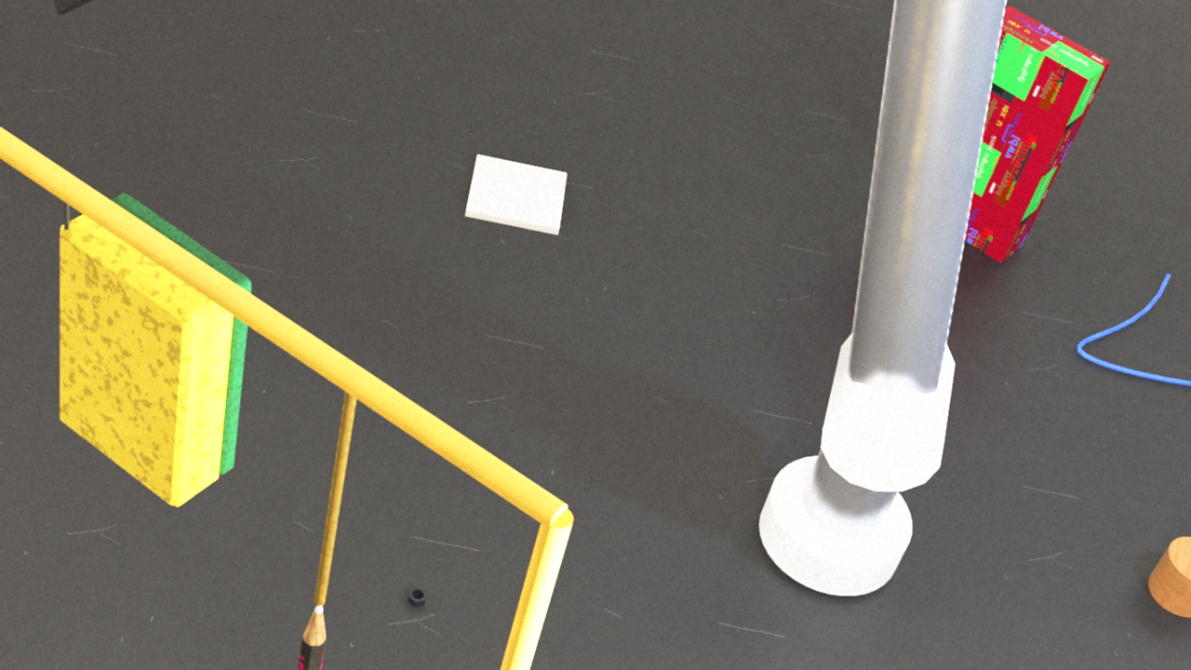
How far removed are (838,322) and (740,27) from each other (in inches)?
14.74

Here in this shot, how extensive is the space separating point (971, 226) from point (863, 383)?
0.406m

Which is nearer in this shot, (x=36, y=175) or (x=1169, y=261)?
(x=36, y=175)

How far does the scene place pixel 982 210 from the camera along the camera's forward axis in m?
1.302

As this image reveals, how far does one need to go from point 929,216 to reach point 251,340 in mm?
451

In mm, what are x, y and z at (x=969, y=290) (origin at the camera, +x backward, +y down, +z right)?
(-1279, -33, 278)

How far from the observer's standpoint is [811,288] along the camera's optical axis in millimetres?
1243

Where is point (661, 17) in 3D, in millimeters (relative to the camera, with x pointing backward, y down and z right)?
(-1474, -273, 56)

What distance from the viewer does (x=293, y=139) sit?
124.8 cm

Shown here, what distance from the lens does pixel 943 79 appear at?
2.674 ft

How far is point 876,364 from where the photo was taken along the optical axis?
3.065ft

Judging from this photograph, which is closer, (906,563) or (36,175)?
(36,175)

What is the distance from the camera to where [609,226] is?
4.094ft

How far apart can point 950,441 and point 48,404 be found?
1.900 ft

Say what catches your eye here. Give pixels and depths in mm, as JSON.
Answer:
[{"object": "box", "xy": [1027, 128], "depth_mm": 1246}, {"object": "tile", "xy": [516, 194], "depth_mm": 1244}]

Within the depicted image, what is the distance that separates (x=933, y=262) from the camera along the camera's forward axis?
88.5cm

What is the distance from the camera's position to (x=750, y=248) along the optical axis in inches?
49.70

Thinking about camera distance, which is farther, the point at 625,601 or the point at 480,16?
the point at 480,16
